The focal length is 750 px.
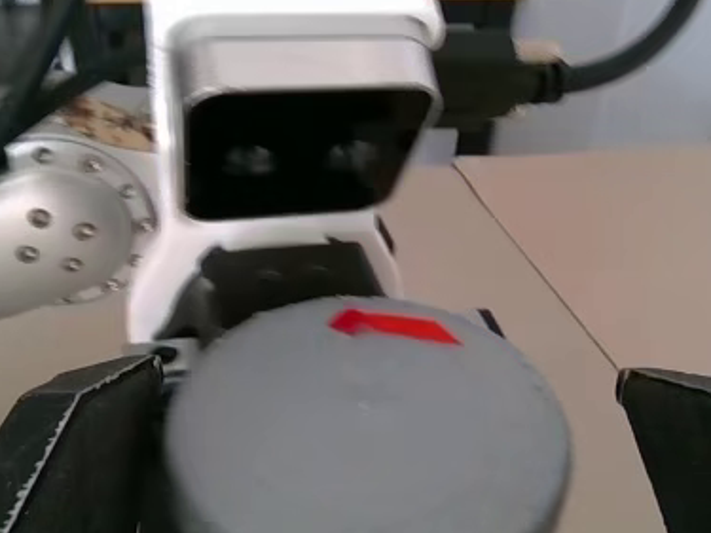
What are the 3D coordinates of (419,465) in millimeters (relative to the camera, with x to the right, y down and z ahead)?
(7, 21, 79)

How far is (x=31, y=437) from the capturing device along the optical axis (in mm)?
67

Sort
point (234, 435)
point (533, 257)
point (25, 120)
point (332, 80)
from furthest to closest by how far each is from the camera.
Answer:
1. point (533, 257)
2. point (25, 120)
3. point (332, 80)
4. point (234, 435)

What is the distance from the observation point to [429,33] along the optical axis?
0.12 m

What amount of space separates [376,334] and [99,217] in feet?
0.45

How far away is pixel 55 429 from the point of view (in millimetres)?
67

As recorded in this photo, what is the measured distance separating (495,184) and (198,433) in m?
0.57

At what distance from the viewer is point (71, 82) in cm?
14.8

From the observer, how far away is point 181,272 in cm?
14.9

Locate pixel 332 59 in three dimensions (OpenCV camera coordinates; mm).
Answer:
(-3, -30, 111)

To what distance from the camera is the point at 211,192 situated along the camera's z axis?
12.8 centimetres

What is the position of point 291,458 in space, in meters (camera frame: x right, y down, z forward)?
(-0.007, 0.021, 0.079)

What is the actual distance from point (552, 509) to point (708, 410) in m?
0.02

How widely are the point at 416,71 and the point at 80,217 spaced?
124 mm

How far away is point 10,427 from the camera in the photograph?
68mm

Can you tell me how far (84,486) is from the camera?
0.07m

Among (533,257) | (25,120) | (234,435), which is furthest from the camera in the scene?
(533,257)

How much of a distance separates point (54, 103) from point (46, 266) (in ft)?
0.25

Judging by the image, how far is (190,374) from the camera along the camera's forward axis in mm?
93

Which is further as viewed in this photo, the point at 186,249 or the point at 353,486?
the point at 186,249

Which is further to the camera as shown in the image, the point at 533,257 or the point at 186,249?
the point at 533,257

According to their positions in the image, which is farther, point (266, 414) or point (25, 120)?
point (25, 120)

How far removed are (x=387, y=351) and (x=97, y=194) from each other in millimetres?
139
